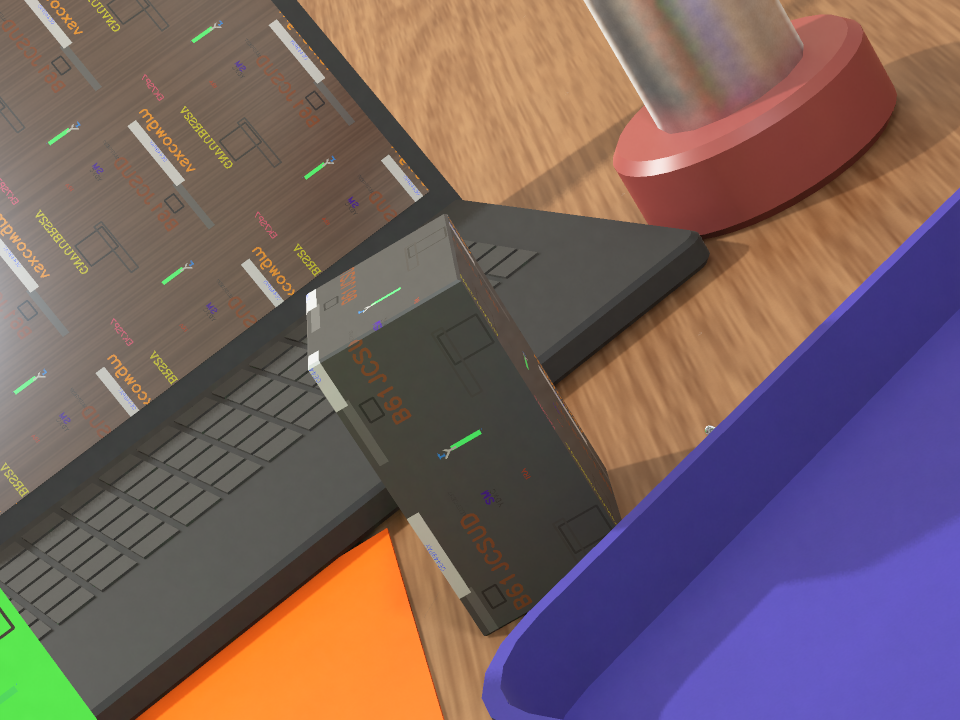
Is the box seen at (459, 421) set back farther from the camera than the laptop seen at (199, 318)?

No.

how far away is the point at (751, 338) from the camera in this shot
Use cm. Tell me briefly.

It's roughly 84.1 centimeters from the lens.

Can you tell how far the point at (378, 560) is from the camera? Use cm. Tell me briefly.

84.7 centimeters, roughly.

